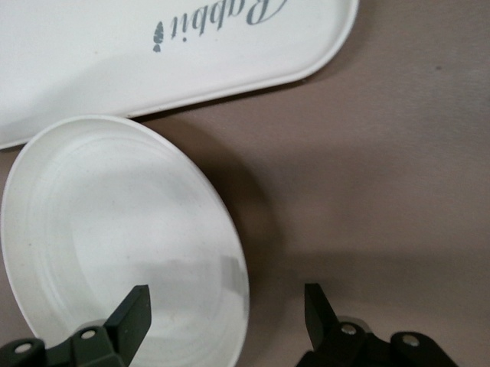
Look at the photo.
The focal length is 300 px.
Up or down in image to aim the gripper at the plate near (x=115, y=229): Up.
TCP move to the tray near (x=153, y=69) (L/R, U/D, F/B): Left 44 millimeters, up 126 millimeters, forward 25 millimeters.
the plate near (x=115, y=229) L/R of the jaws: Left.
jaw tips to the plate near (x=115, y=229) forward along the approach axis: 51 millimeters.
